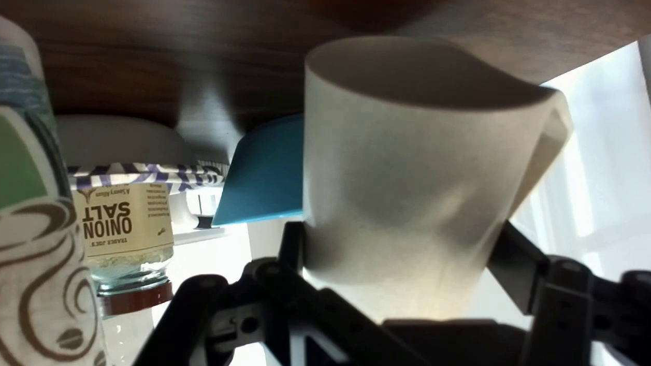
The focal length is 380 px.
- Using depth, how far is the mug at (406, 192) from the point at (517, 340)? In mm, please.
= 47
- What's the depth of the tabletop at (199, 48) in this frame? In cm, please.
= 14.5
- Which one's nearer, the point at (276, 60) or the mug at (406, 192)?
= mug at (406, 192)
